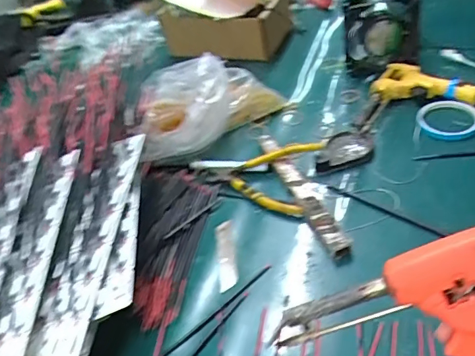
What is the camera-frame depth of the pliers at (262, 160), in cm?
58.3
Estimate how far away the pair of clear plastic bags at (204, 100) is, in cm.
64.3
